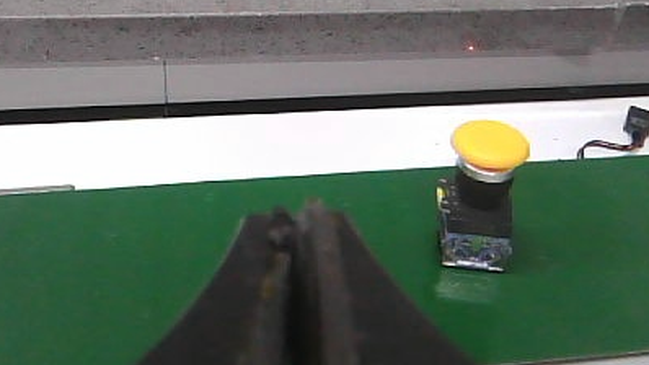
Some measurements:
Prompt: What does the yellow button measure across in millimetres? Return JSON.
Response: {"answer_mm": 40}

Prompt: Give the depth of the yellow button relative to the camera. (in millimetres) Return JSON.
Response: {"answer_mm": 417}

